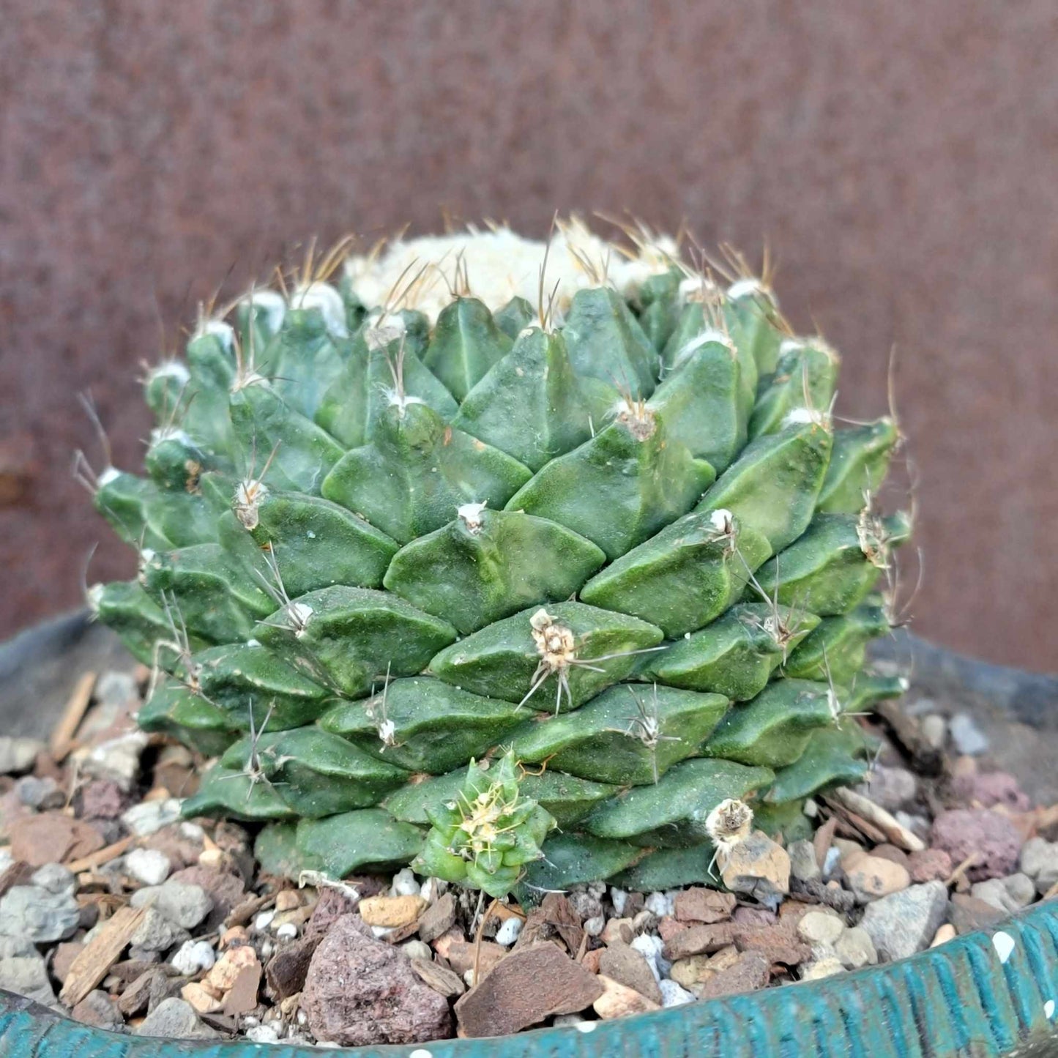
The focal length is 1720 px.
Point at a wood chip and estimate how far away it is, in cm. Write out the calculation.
Pixel: (100, 955)
Endpoints: (64, 1002), (137, 908)
Size in pixels = √((137 - 64)² + (1002 - 908)²) = 119 px
Physical size ≈ 1.5 cm
Distance = focal length · physical size / size in pixels = 1720 · 1.5 / 119 = 21.7 cm
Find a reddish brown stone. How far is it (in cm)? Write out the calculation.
Pixel: (370, 991)
Endpoints: (312, 958), (446, 1036)
Size in pixels = √((446 - 312)² + (1036 - 958)²) = 155 px
Physical size ≈ 1.8 cm
Distance = focal length · physical size / size in pixels = 1720 · 1.8 / 155 = 20.0 cm
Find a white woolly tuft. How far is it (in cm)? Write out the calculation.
Pixel: (494, 266)
Endpoints: (348, 276), (665, 257)
Size in pixels = √((665 - 348)² + (276 - 257)²) = 318 px
Physical size ≈ 4.5 cm
Distance = focal length · physical size / size in pixels = 1720 · 4.5 / 318 = 24.3 cm
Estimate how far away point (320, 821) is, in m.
0.221
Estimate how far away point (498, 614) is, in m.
0.207
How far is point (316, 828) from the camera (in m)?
0.220
